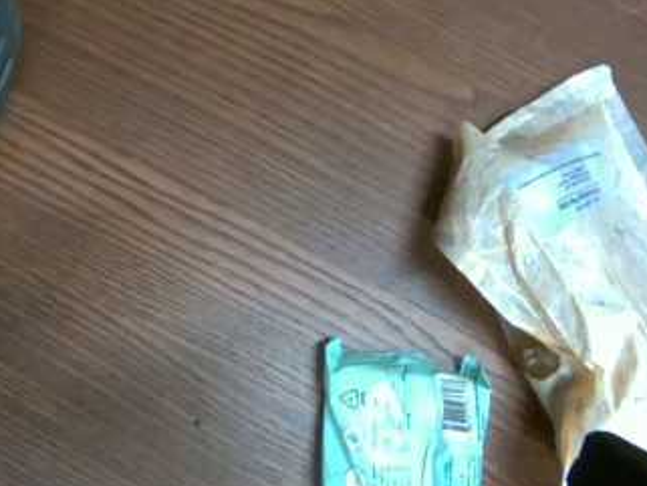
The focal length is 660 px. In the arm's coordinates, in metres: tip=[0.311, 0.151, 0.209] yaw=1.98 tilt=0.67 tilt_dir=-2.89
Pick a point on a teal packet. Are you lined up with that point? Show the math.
Teal packet: pixel (404, 422)
Going straight down, the gripper lands at: (193, 394)
Offset right in the image: about 0.094 m
Offset up in the image: about -0.011 m
Image right, in the arm's axes = (cos(yaw), sin(yaw)) = (cos(1.98), sin(1.98)) = (-0.398, 0.917)
Image up, in the arm's axes = (-sin(yaw), cos(yaw)) = (-0.917, -0.398)
Move = offset right * image right + offset up * image up = 0.094 * (-0.398, 0.917) + (-0.011) * (-0.917, -0.398) = (-0.027, 0.091) m
New position = tip + move = (0.311, 0.151) + (-0.027, 0.091) = (0.284, 0.242) m
Distance to move = sqrt((-0.027)^2 + 0.091^2) = 0.095 m
Lined up (within 0.02 m)? 0.095 >= 0.02, so no
